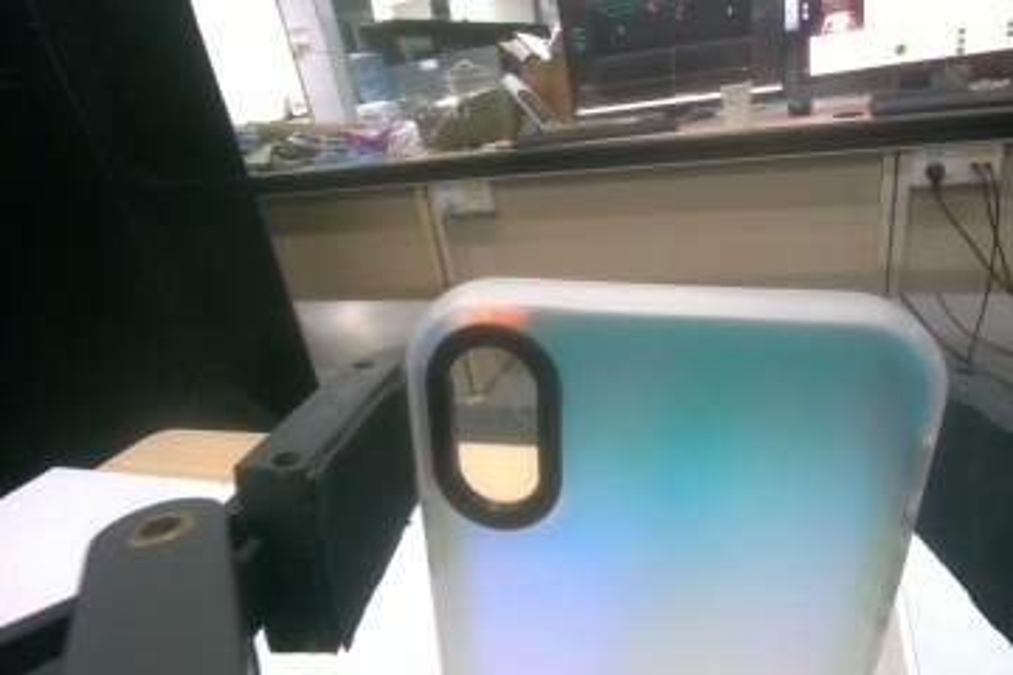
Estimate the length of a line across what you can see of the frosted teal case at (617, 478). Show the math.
True span ≈ 6.7 cm
Opposite edges: (420, 478), (924, 478)
Apparent span = 924 - 420 = 504 px
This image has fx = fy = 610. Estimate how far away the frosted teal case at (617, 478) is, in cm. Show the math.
Distance = focal length × true span / apparent span = 610 × 6.7 / 504 = 8.1 cm
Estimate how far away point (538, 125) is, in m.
1.76
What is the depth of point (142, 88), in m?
1.22
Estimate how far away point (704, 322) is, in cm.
7.3
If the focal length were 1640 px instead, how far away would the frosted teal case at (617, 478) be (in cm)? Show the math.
Distance = focal length × true span / apparent span = 1640 × 6.7 / 504 = 21.8 cm
